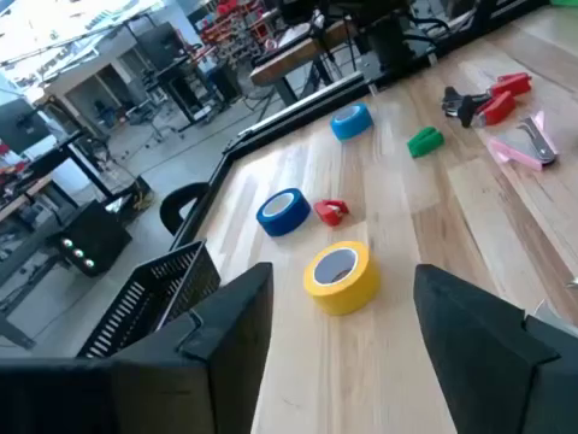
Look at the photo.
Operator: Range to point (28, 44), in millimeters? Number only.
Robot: 4289
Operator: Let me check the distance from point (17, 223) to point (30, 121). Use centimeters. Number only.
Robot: 91.9
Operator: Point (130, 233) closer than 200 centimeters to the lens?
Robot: no
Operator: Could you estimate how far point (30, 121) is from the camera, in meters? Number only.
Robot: 3.623
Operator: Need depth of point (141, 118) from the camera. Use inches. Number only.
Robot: 194.6
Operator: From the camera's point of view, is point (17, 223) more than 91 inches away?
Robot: yes
